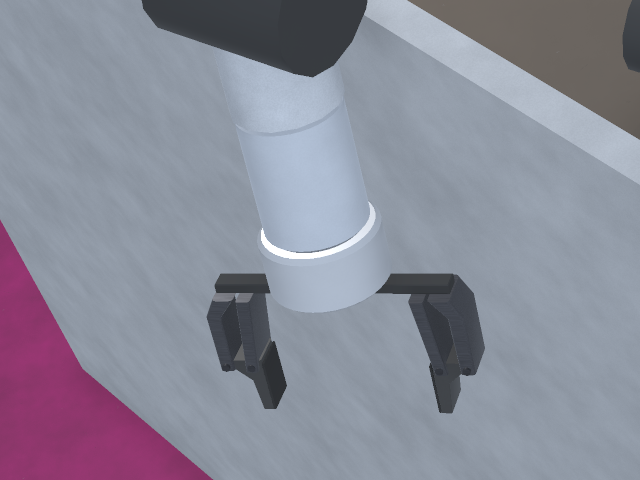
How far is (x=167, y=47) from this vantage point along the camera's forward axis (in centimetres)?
136.5

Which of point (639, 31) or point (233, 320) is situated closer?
point (233, 320)

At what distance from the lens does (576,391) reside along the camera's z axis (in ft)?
4.031

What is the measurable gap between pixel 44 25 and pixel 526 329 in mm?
488

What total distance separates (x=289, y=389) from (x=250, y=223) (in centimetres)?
25.7

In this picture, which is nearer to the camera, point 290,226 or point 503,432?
point 290,226

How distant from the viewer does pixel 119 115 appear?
1548 millimetres

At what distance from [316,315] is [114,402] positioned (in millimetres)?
782

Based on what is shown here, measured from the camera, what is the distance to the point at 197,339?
1.824m

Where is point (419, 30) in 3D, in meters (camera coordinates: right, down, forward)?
(0.050, -0.104, 1.080)

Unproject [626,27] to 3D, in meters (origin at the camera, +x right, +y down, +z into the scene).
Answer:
(0.200, -0.139, 1.416)

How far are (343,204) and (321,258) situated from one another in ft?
0.099

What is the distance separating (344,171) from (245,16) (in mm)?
114

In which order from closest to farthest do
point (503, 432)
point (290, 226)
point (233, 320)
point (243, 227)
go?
1. point (290, 226)
2. point (233, 320)
3. point (503, 432)
4. point (243, 227)

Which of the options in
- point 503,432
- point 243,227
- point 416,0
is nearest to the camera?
point 503,432

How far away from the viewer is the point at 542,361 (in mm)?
1237

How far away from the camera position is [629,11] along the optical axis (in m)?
1.413

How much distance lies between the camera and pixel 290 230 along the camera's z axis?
1092 mm

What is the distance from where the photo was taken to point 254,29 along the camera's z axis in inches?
39.62

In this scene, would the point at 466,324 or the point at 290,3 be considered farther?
the point at 466,324

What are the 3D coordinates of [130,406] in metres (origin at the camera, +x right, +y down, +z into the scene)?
(-0.196, 0.172, 2.237)

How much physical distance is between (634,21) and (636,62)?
30 mm

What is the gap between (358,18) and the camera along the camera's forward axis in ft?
3.453
